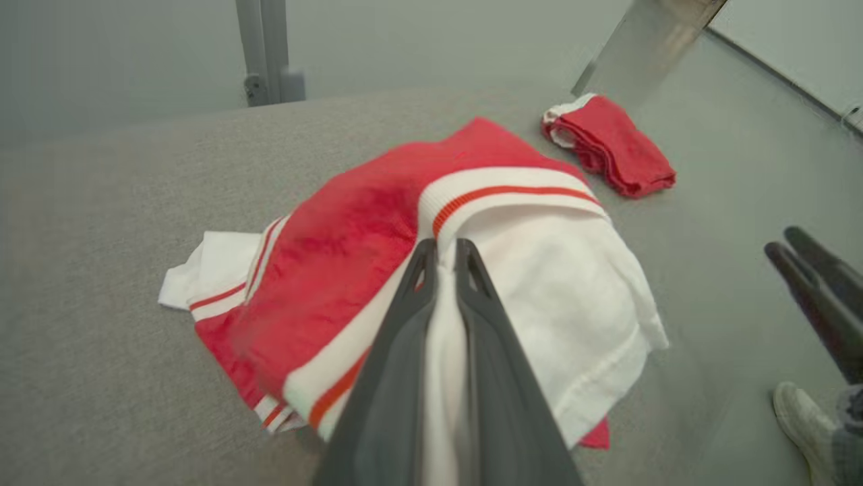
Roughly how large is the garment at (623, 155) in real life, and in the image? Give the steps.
True span ≈ 16.2 cm
Edge pixels: (563, 104), (662, 188)
Span in pixels = √((662 − 563)² + (188 − 104)²) = 130 px
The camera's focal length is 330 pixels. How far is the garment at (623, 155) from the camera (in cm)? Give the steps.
Distance = focal length × true span ÷ span in pixels = 330 × 16.2 ÷ 130 = 41.1 cm
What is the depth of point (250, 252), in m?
0.213
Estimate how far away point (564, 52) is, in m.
0.973
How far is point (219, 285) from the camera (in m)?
0.194
